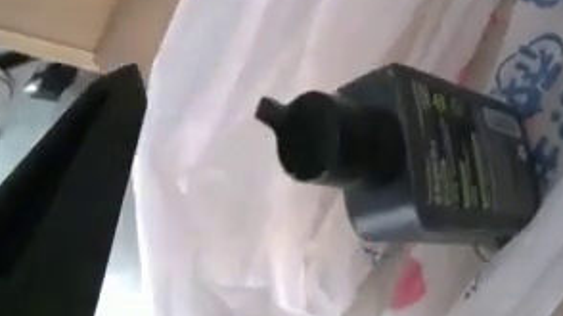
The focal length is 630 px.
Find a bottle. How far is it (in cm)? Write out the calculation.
Pixel: (410, 142)
Opposite edges: (398, 66), (398, 240)
Size in the image = 240 - 66 = 174 px
True size ≈ 6.3 cm
Distance = focal length · true size / size in the image = 630 · 6.3 / 174 = 22.8 cm
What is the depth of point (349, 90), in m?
0.231
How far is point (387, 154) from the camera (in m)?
0.217
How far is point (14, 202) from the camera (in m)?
0.084
